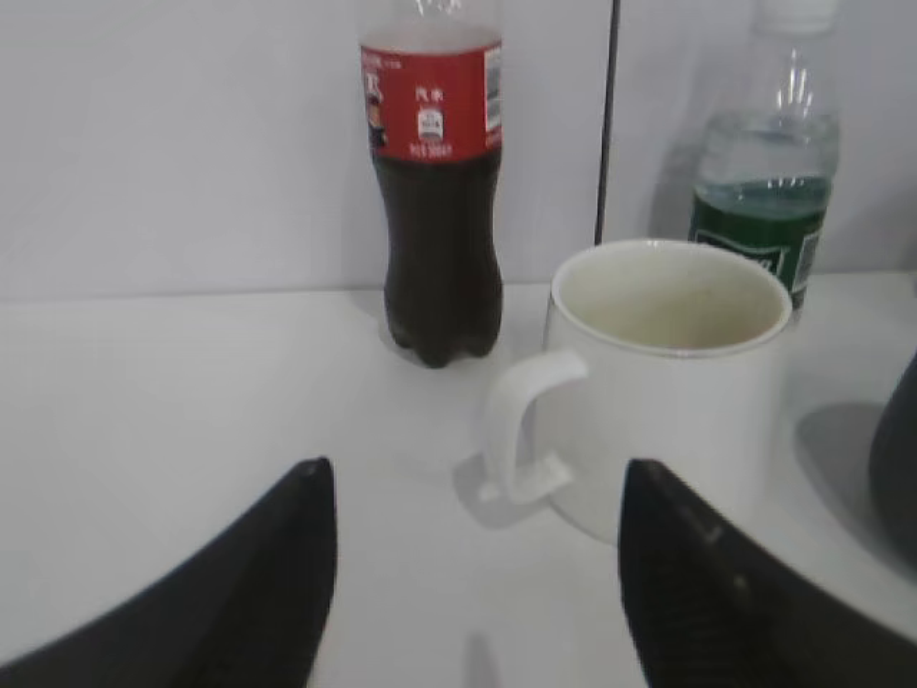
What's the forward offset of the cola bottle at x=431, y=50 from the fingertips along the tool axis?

Around 20.4 centimetres.

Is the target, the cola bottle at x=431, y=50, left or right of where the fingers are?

Left.

